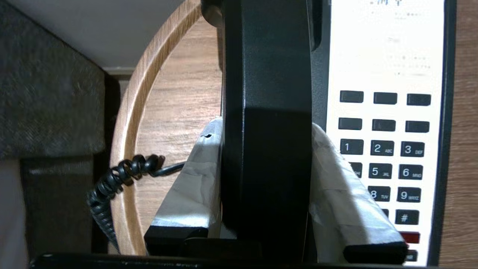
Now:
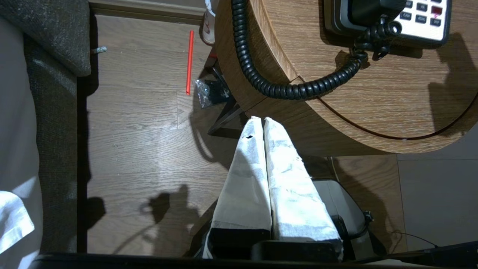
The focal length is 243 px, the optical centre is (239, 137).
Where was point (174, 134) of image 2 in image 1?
hidden
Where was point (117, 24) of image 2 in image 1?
hidden
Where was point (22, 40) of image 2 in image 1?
[13, 162]
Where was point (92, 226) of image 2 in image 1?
out of view
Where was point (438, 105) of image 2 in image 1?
out of view
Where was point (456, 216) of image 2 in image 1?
out of view
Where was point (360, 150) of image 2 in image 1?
out of view
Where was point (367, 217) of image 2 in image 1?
out of view
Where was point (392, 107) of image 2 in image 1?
out of view
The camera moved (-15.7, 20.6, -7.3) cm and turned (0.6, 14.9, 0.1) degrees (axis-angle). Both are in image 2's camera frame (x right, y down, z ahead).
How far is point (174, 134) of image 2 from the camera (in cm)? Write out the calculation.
Same point in image 1: hidden, so can't triangulate
Estimated depth ≈ 79.3 cm
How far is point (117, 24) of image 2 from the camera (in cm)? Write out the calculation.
Same point in image 1: hidden, so can't triangulate
Estimated depth ≈ 78.3 cm
